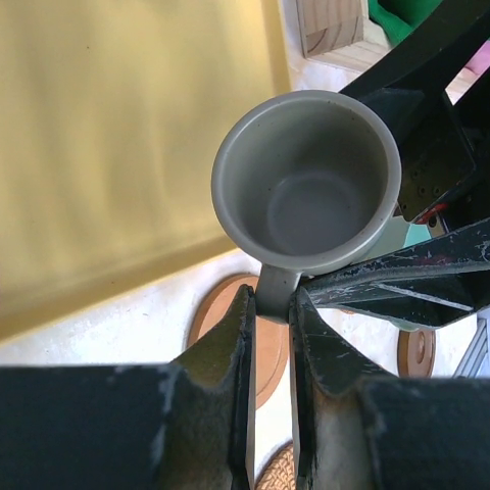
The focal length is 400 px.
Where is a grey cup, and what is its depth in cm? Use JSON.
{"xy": [307, 174], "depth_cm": 17.3}
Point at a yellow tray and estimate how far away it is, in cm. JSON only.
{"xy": [90, 111], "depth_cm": 17.6}
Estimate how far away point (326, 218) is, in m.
0.168
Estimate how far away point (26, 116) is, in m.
0.155
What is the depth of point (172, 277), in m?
0.215
